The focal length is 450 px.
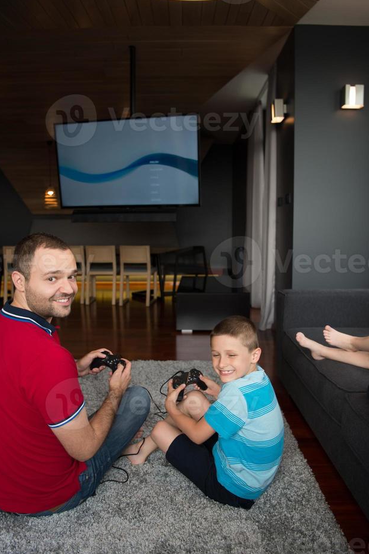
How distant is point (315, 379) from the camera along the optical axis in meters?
2.12

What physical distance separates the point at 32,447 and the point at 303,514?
3.09ft

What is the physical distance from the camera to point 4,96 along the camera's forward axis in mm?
5643

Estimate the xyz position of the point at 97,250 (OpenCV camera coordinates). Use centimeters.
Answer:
(-129, -40, 668)

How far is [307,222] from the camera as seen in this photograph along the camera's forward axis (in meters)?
3.73

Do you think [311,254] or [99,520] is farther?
[311,254]

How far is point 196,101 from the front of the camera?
5.84m

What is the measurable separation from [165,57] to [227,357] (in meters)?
3.87

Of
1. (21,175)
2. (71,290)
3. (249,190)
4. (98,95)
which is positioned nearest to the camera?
(71,290)

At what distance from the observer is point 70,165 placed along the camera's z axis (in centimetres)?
518

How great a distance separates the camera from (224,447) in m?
1.52

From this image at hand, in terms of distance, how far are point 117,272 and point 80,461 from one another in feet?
17.3

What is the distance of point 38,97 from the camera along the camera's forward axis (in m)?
5.66

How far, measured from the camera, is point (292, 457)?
197 cm

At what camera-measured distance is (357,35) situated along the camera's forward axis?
357cm

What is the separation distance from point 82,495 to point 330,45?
3.64 metres

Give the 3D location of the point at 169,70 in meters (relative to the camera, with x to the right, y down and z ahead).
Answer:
(-0.17, -2.24, 4.88)

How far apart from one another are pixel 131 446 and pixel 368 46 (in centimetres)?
346

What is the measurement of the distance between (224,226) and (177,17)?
19.5ft

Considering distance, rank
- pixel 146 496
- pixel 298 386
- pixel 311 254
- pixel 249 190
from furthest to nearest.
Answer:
pixel 249 190 → pixel 311 254 → pixel 298 386 → pixel 146 496

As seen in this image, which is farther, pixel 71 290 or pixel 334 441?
pixel 334 441

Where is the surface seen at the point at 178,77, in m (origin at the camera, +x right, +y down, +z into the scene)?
(-0.07, -2.24, 5.06)

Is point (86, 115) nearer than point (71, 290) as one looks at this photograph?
No
